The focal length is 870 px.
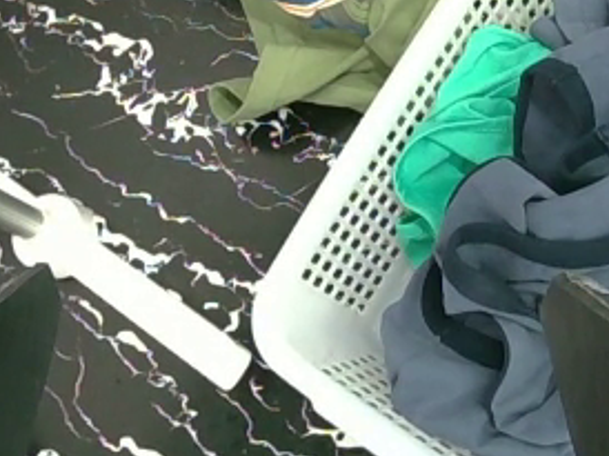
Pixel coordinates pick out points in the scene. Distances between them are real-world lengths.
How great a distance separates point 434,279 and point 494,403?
3.09 inches

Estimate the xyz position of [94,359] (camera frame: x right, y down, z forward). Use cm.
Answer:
(-15.0, 9.3, 62.7)

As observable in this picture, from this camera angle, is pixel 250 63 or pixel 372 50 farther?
pixel 250 63

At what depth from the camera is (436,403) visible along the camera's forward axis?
46.1 cm

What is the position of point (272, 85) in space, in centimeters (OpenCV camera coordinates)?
(-2.2, -9.6, 57.9)

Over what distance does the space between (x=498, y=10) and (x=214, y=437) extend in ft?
1.089

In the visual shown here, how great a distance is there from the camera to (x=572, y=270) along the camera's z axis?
1.382 feet

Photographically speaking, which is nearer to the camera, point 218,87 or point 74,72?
point 218,87

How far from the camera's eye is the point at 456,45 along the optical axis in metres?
0.507

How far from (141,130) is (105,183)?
4.9 cm

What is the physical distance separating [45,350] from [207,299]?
465 mm

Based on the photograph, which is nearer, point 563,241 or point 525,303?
point 563,241

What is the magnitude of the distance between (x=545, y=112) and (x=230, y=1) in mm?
312

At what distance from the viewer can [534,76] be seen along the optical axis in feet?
1.452

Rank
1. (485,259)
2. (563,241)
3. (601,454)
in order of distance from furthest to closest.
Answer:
(485,259) → (563,241) → (601,454)

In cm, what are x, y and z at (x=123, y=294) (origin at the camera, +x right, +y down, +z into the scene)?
(-12.6, 4.6, 60.9)

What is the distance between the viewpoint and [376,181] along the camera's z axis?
0.513 m

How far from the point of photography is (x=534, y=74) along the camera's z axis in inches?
17.41

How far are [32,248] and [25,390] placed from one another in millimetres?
512

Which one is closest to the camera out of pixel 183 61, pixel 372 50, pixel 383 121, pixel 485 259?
pixel 485 259

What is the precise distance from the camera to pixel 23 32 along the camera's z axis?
0.724 metres

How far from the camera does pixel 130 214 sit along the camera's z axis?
648 mm

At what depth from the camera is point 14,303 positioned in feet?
0.426
